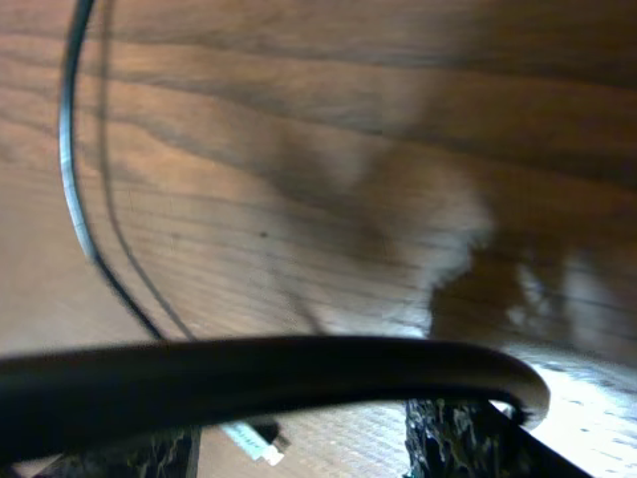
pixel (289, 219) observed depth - 4 in
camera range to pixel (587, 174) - 3 in
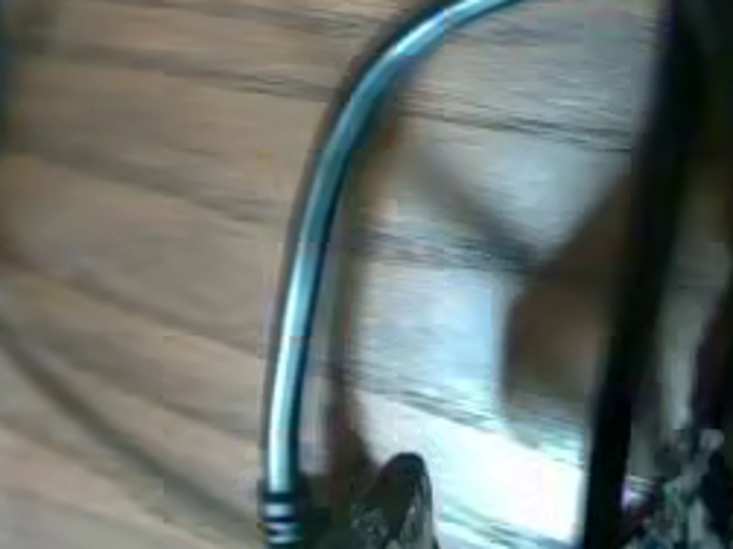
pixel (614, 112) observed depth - 3 in
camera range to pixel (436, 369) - 4 in
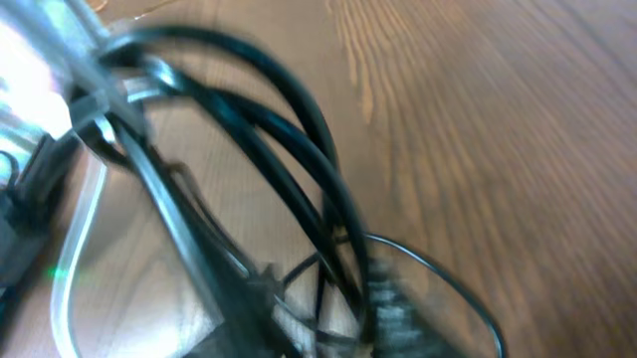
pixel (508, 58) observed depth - 12 in
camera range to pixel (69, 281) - 13 in
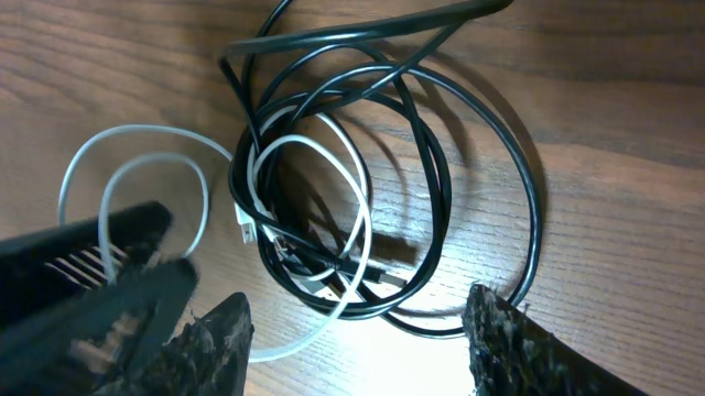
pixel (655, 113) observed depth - 5 in
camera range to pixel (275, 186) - 8 in
